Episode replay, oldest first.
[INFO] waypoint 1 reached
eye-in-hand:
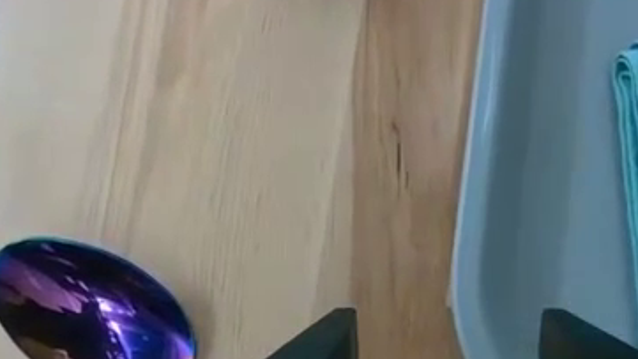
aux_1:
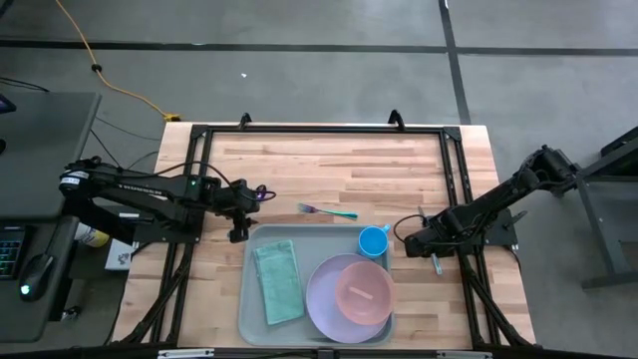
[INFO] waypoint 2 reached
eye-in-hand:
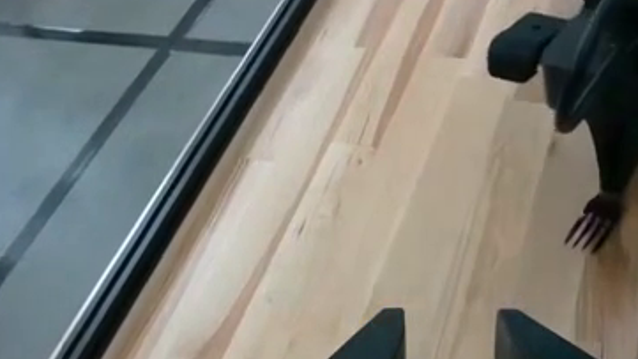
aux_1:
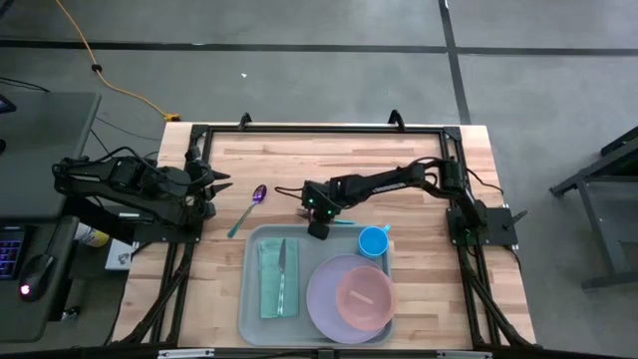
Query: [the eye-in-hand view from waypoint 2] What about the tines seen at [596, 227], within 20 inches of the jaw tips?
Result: Yes
